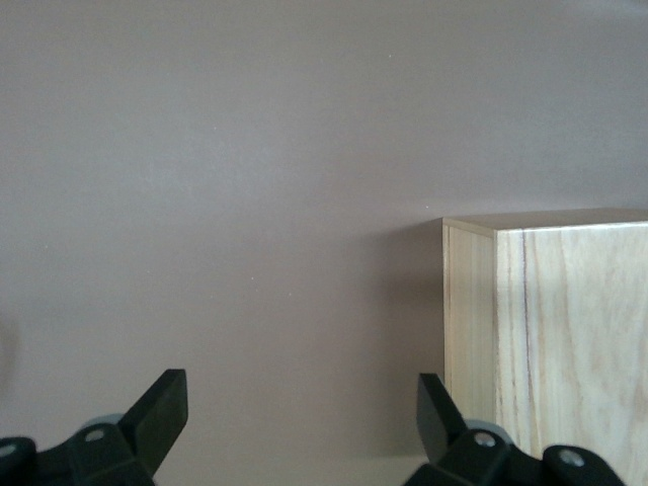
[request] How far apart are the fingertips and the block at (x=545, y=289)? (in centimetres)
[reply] approximately 34.7 centimetres
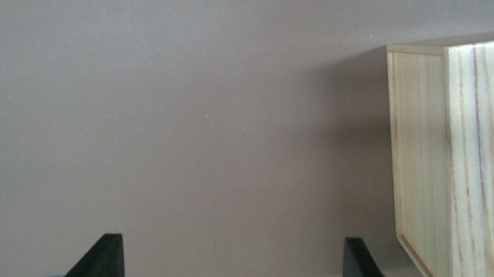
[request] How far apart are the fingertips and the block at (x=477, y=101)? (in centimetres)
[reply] approximately 36.4 centimetres
